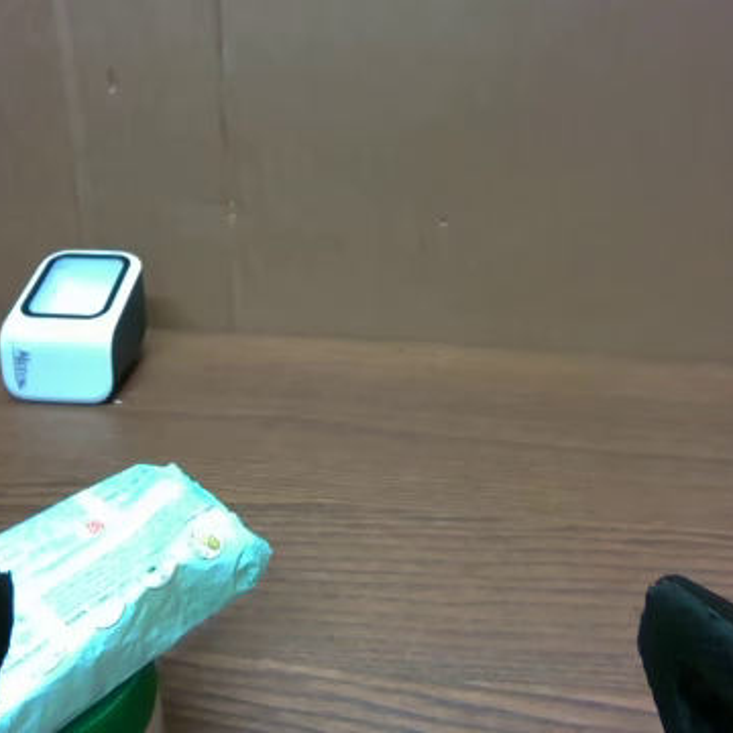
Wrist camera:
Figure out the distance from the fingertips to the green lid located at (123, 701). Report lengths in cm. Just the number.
13.5

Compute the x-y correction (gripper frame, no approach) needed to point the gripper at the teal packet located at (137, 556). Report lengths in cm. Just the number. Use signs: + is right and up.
[-6.0, -6.9]

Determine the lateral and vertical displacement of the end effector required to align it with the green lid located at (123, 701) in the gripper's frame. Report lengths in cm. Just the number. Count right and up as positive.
[-6.1, -10.1]

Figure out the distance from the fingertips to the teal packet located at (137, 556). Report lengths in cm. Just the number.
12.8

